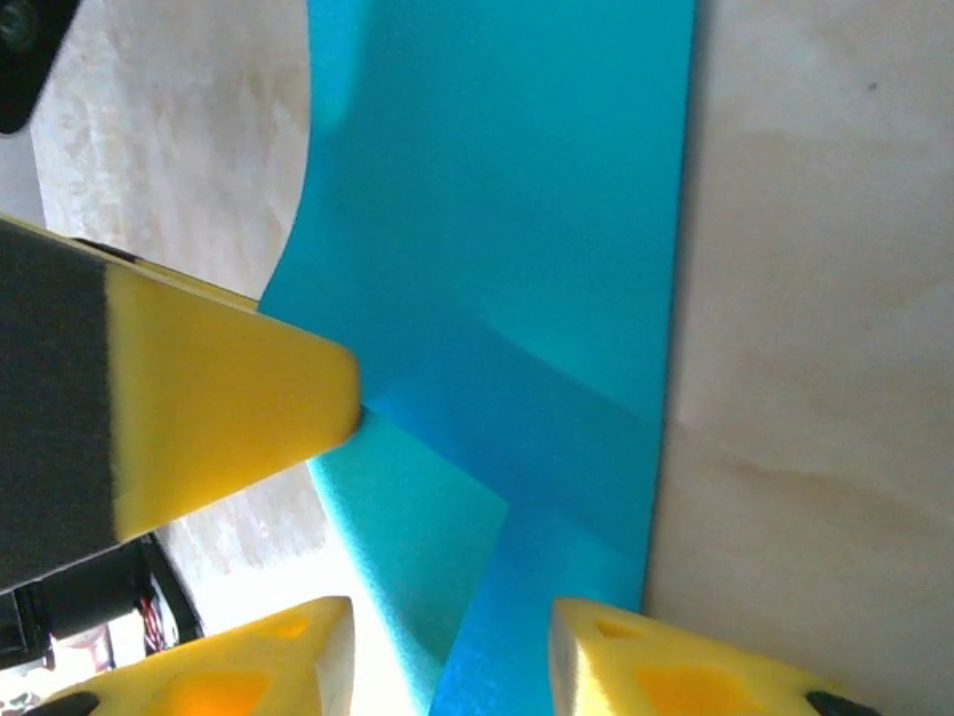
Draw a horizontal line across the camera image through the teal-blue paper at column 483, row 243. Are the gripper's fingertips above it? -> no
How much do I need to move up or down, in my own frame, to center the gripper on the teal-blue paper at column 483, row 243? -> 0.048 m up
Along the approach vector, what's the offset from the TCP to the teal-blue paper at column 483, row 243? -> 0.041 m
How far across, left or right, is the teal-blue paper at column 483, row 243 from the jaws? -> 0.005 m to the right
